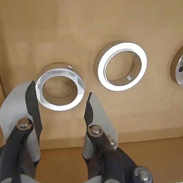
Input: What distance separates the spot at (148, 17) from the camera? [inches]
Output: 5.7 inches
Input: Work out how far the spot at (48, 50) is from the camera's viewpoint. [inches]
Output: 5.2 inches
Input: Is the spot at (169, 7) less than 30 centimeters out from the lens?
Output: yep
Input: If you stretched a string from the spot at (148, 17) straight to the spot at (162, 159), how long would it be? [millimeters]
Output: 175 millimeters
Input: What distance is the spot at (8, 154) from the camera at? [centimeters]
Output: 6.5 centimeters
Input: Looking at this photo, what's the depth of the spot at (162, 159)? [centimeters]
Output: 20.2 centimeters
